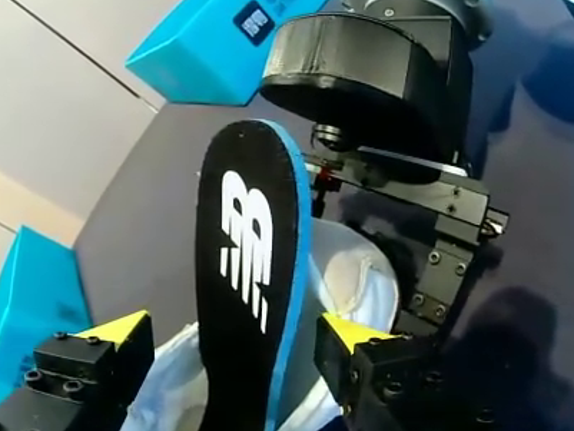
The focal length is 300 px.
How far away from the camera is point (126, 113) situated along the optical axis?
1510 millimetres

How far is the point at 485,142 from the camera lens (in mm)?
194

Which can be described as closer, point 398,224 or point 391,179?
point 391,179

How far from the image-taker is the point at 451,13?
4.35 inches

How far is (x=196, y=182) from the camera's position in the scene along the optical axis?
0.385 meters

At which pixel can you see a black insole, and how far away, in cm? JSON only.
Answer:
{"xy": [245, 265], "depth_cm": 11.3}

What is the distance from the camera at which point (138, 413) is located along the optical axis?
0.418 feet

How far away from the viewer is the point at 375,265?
12.4 centimetres

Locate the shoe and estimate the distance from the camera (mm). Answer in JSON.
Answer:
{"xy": [360, 278], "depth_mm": 113}

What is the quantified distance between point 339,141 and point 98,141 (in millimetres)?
1788

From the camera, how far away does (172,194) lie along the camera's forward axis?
408 mm

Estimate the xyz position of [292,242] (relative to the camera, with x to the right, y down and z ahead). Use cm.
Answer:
(0.2, 0.8, 9.2)

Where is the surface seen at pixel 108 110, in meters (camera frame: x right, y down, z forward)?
(-1.001, -0.597, 1.427)

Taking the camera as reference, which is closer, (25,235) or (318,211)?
(318,211)

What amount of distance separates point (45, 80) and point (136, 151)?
3.994ft

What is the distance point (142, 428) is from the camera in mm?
128

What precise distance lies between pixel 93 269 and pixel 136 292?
0.179 meters

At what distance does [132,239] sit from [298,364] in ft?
1.265

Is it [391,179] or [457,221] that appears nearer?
[457,221]
